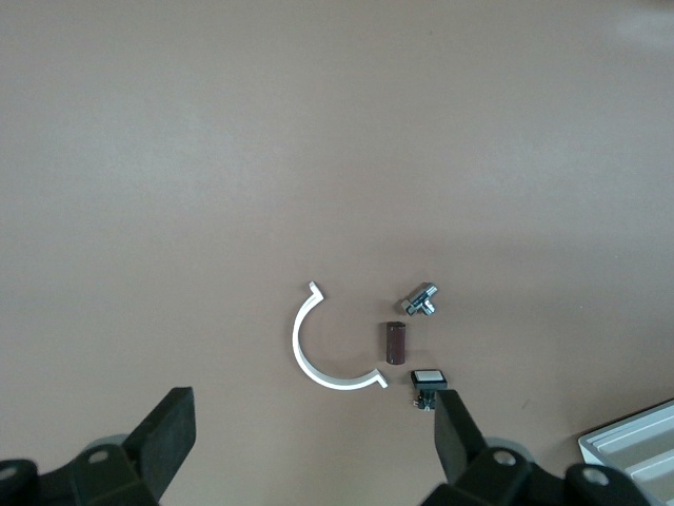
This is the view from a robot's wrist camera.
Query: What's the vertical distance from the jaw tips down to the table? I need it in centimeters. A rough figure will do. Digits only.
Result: 46
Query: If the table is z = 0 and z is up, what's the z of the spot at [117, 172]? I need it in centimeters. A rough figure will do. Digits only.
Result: 0
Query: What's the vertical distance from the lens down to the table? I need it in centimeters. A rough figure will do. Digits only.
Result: 61
